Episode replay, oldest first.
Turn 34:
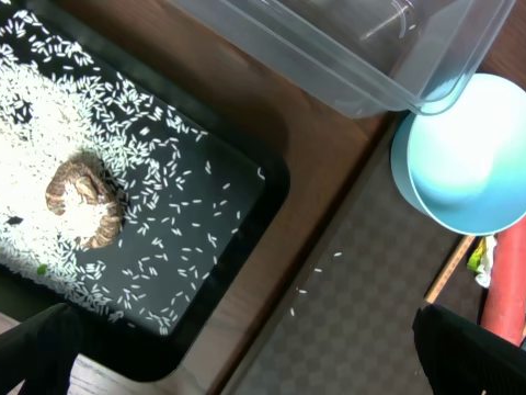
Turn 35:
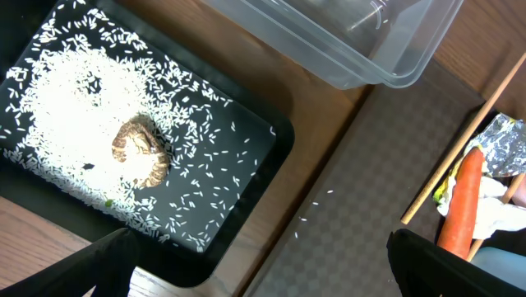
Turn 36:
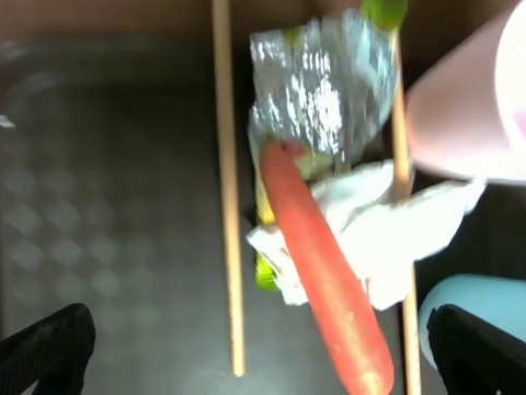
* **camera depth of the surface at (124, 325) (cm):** 17.8
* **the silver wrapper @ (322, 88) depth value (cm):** 17.4
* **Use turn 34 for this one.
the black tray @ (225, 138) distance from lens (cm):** 27.8
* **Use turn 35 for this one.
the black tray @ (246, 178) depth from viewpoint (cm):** 28.5
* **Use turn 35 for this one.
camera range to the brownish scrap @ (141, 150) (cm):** 24.5
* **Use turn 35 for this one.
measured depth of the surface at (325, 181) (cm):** 29.7
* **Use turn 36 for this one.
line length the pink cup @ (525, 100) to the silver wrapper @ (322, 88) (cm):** 10.4
